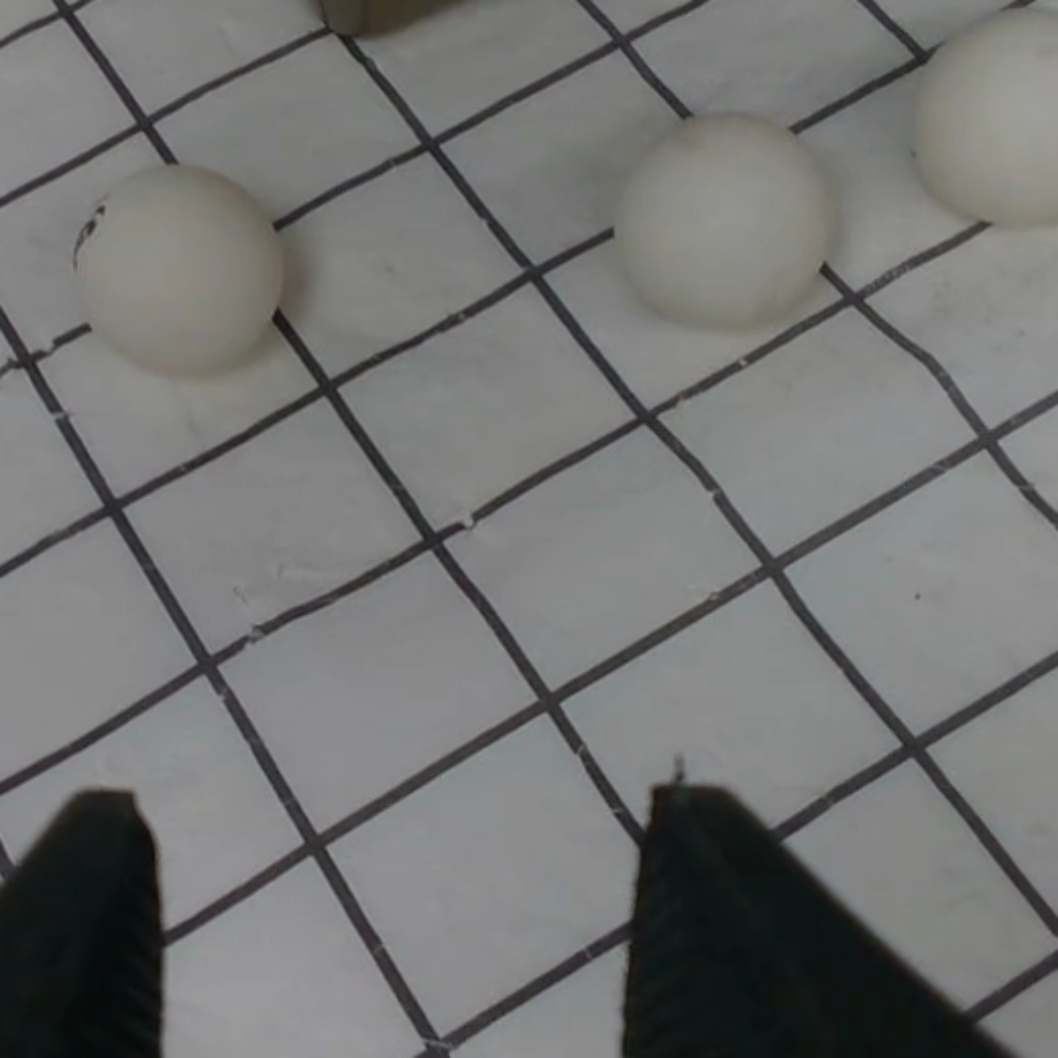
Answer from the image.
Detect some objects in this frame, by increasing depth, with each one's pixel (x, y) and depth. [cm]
white ball: [727, 222]; 33.4 cm
white ball: [178, 269]; 33.7 cm

